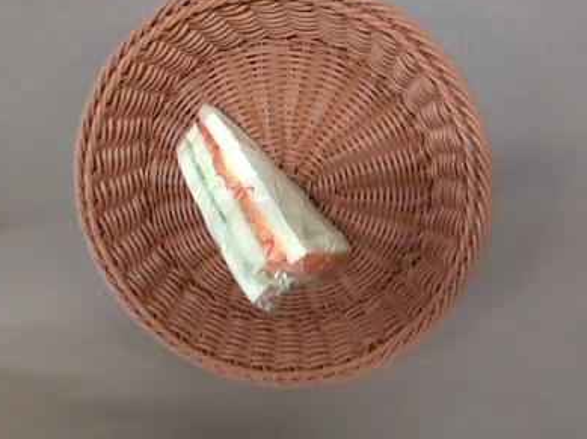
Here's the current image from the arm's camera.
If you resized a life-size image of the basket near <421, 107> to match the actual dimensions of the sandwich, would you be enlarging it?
no

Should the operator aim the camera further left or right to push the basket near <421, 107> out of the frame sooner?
left

